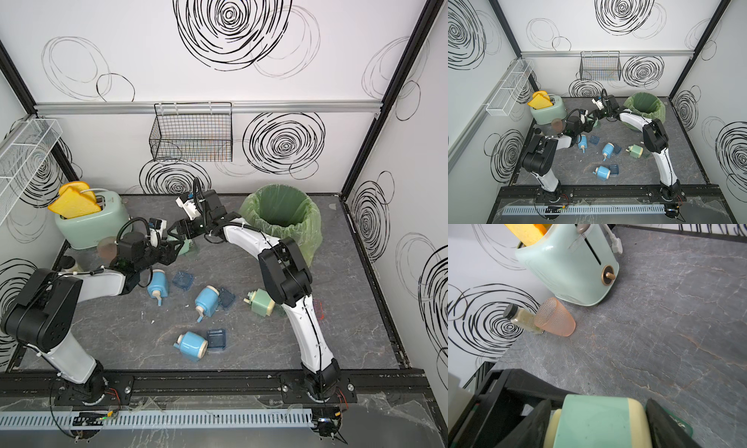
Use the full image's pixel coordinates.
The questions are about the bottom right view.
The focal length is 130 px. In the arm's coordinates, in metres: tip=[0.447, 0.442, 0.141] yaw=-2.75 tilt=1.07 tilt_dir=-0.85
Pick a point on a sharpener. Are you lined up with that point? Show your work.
Sharpener: at (592, 425)
Going straight down, the gripper lands at: (598, 406)
Offset right in the image ≈ 0.002 m
Offset up in the image ≈ -0.011 m
Image right, in the arm's axes = (cos(yaw), sin(yaw)) = (cos(-2.75), sin(-2.75)) = (-0.924, -0.382)
Image up, in the arm's axes = (-sin(yaw), cos(yaw)) = (0.382, -0.924)
Move = offset right × image right + offset up × image up = 0.002 × (-0.924, -0.382) + (-0.011) × (0.382, -0.924) = (-0.006, 0.009) m
Goal = tip + move = (0.447, 0.442) + (-0.006, 0.009) = (0.441, 0.451) m
Distance to move = √((-0.006)² + 0.009²) = 0.011 m
Lined up (within 0.02 m)? 0.011 < 0.02, so yes
